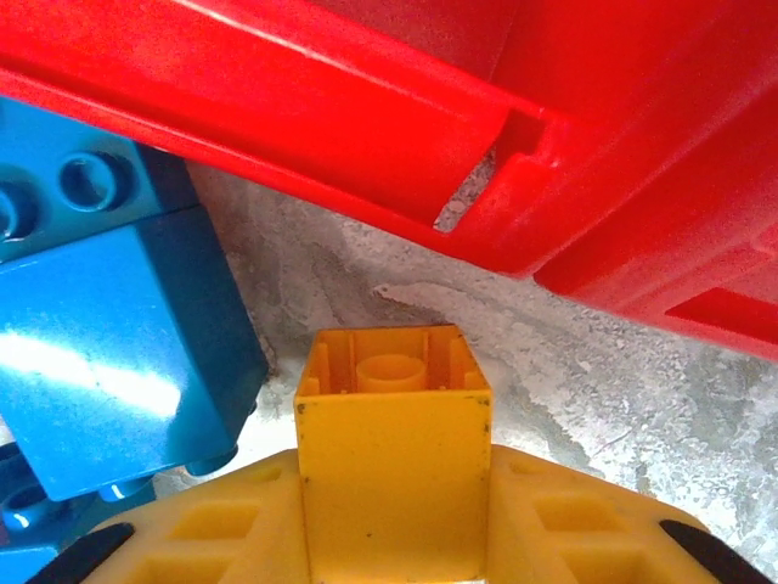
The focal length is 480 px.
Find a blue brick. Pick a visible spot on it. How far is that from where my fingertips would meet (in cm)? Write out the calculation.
Where the fingertips would meet: at (395, 472), depth: about 9.3 cm
Blue brick: at (134, 368), depth: about 7.2 cm
Forward = object depth - fingertip depth = 7.2 - 9.3 = -2.1 cm
Right of the fingertips: about -4.0 cm
Down from the fingertips: about -2.4 cm
Straight-line distance = sqrt(forward^2 + right^2 + down^2) = sqrt((-2.1)^2 + (-4.0)^2 + (-2.4)^2) = 5.1 cm
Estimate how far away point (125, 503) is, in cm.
9.4
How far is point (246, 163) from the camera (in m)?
0.062
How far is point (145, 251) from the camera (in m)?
0.067
